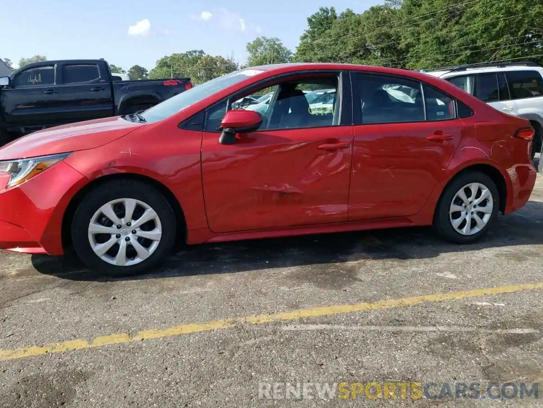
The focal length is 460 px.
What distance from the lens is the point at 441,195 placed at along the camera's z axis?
427 centimetres

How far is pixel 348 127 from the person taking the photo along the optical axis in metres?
3.87

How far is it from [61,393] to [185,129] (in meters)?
2.02

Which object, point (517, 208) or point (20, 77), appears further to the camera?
point (20, 77)

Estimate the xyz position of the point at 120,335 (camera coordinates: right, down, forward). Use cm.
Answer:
(-90, 78, 274)

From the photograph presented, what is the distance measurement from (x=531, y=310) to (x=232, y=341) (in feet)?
6.69

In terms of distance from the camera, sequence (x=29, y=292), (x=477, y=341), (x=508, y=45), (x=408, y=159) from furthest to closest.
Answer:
1. (x=508, y=45)
2. (x=408, y=159)
3. (x=29, y=292)
4. (x=477, y=341)

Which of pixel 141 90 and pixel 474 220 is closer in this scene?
pixel 474 220

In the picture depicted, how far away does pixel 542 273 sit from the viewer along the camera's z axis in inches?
148

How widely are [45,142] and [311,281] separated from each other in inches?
88.6

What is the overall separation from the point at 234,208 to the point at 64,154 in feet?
4.30

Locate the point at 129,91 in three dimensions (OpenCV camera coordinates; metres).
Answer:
(-3.07, -2.43, 9.91)

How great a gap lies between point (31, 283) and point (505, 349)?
3.25 m

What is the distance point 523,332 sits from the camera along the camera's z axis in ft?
9.34

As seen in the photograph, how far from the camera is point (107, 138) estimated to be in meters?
3.40

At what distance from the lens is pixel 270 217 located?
3765 millimetres

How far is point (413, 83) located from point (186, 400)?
333 centimetres

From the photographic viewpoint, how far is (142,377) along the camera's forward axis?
7.73 ft

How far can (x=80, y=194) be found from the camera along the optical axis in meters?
3.33

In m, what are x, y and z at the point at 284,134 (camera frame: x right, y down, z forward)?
(0.11, -0.56, 3.71)

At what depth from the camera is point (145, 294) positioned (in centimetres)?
326

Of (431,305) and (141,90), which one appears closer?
(431,305)

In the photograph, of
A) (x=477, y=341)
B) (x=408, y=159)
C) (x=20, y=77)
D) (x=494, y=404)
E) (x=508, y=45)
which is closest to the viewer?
(x=494, y=404)
